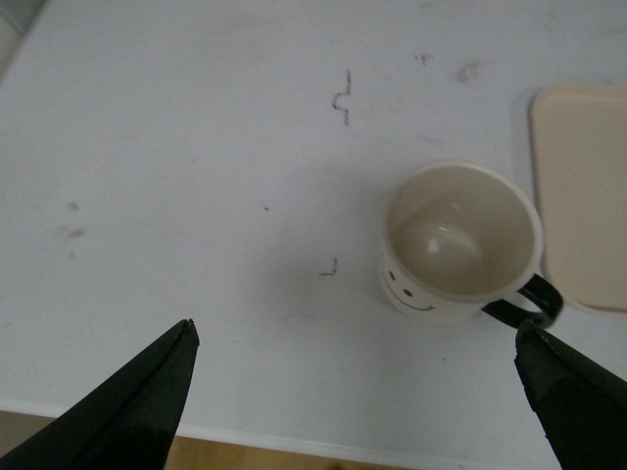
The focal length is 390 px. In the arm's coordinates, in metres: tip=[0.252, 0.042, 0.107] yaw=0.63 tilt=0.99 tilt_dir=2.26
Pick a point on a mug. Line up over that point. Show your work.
Mug: pixel (462, 229)
Going straight down, the gripper lands at: (343, 393)
Offset right in the image: about 0.098 m
Offset up in the image: about 0.122 m
Image right, in the arm's axes = (cos(yaw), sin(yaw)) = (cos(0.63), sin(0.63)) = (0.808, 0.589)
Image up, in the arm's axes = (-sin(yaw), cos(yaw)) = (-0.589, 0.808)
Move = offset right * image right + offset up * image up = 0.098 * (0.808, 0.589) + 0.122 * (-0.589, 0.808) = (0.007, 0.156) m
New position = tip + move = (0.252, 0.042) + (0.007, 0.156) = (0.259, 0.198) m
Distance to move = sqrt(0.007^2 + 0.156^2) = 0.156 m
Lined up before moving (within 0.02 m)? 0.156 >= 0.02, so no
